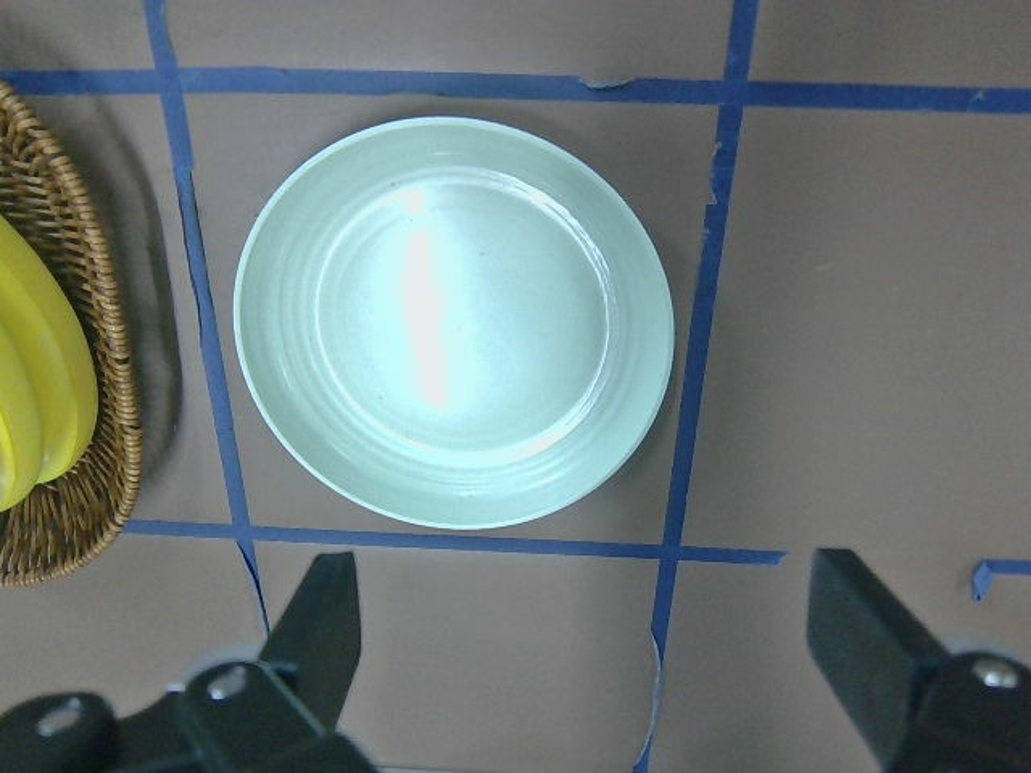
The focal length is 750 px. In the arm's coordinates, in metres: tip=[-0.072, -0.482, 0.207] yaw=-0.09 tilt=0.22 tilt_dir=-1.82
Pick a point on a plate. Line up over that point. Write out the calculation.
Plate: at (453, 310)
Going straight down, the gripper lands at: (577, 287)
Gap right in the image ~ -0.057 m
Gap up in the image ~ -0.011 m
Image right, in the arm's axes = (cos(yaw), sin(yaw)) = (cos(-0.09), sin(-0.09)) = (0.996, -0.090)
Image up, in the arm's axes = (-sin(yaw), cos(yaw)) = (0.090, 0.996)
Move = gap right * image right + gap up * image up = -0.057 * (0.996, -0.090) + (-0.011) * (0.090, 0.996) = (-0.058, -0.006) m
Goal = tip + move = (-0.072, -0.482) + (-0.058, -0.006) = (-0.130, -0.488) m
Length of the move = sqrt((-0.058)**2 + (-0.006)**2) = 0.058 m
Lined up before the move (within 0.02 m)? 0.058 >= 0.02, so no
